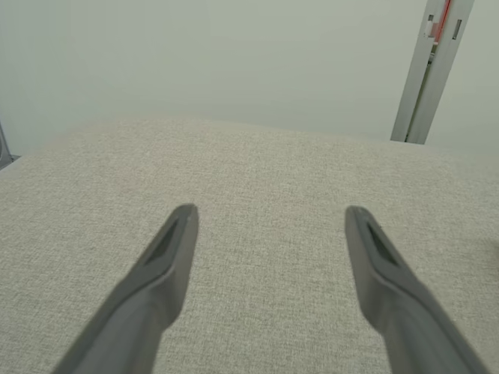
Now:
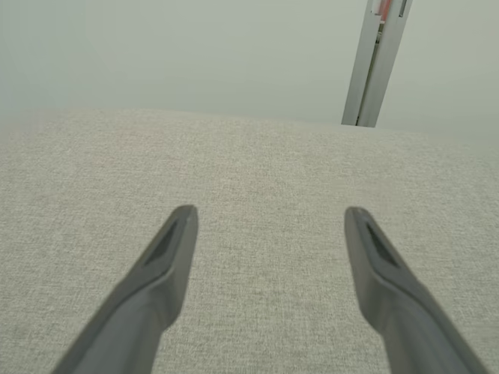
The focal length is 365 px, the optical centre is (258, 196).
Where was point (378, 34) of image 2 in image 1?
[431, 55]
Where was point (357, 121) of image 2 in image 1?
[406, 138]
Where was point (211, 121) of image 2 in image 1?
[270, 133]
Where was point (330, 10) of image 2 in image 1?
[384, 32]
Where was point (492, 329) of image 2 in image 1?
out of view
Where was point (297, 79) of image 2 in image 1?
[348, 97]
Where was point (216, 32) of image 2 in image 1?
[274, 51]
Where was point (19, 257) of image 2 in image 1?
[113, 237]
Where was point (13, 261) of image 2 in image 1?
[108, 240]
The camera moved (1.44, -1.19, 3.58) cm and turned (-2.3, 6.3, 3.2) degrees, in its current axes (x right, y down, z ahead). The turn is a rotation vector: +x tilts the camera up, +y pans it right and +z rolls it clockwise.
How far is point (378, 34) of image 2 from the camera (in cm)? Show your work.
Same point in image 1: (431, 55)
Lens distortion: small
Corrected for the turn = (431, 55) rotated by (2.3, -6.3, -3.2) degrees = (378, 36)
Disparity in y = 36 - 34 = 2 px, too small to triangulate
Depth by eye ≈ 69.2 cm
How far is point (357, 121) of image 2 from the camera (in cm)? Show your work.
Same point in image 1: (406, 138)
Lens distortion: small
Corrected for the turn = (406, 138) rotated by (2.3, -6.3, -3.2) degrees = (358, 118)
Disparity in y = 118 - 121 = -3 px, too small to triangulate
Depth by eye ≈ 79.6 cm
